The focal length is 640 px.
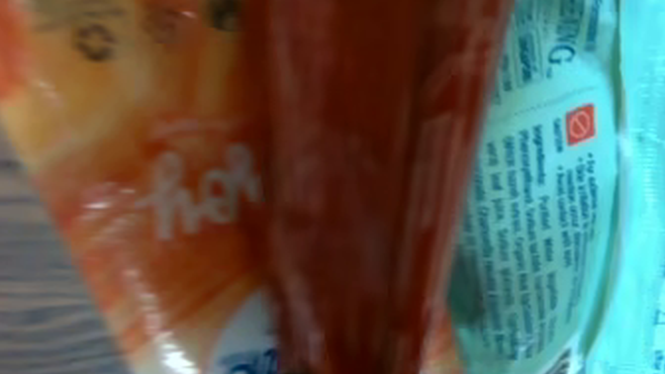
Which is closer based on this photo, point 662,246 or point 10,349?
point 662,246

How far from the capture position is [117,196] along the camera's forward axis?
87 millimetres

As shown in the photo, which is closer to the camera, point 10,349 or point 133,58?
point 133,58

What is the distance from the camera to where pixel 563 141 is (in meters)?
0.092

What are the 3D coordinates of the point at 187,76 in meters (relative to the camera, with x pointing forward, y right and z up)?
(0.084, -0.018, 0.014)

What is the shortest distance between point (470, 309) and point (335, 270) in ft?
0.096

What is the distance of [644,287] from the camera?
0.102 metres

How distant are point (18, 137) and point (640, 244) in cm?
9.1

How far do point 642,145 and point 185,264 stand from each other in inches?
2.71

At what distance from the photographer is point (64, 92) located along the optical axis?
8.1cm

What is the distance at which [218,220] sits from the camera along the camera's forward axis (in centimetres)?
9.1

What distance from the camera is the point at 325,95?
83 millimetres

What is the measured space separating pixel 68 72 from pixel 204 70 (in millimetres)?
16

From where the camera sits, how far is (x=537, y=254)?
9.9 cm

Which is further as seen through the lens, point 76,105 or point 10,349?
point 10,349

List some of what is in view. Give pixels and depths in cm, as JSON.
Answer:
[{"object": "red packet", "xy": [371, 119], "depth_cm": 8.0}]

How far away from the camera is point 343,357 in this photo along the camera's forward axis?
0.278ft

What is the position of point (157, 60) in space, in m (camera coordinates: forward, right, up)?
(0.082, -0.022, 0.016)
